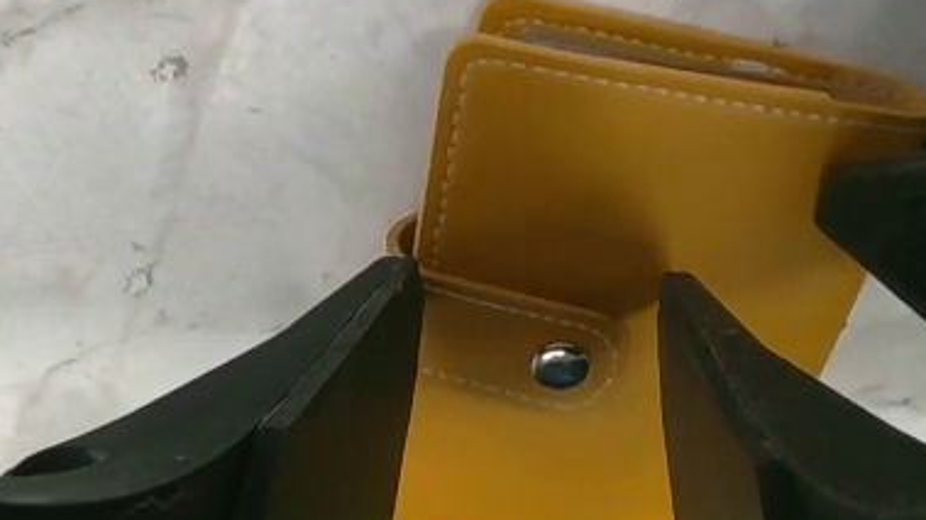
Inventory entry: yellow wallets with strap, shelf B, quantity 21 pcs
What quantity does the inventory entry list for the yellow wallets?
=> 21 pcs
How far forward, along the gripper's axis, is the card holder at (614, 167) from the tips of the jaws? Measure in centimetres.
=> 1.3 cm
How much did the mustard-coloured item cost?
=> I can't tell its price from the photo.
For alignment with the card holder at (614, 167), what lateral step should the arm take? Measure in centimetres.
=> Right by 1.3 cm
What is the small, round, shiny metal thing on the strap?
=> A snap button
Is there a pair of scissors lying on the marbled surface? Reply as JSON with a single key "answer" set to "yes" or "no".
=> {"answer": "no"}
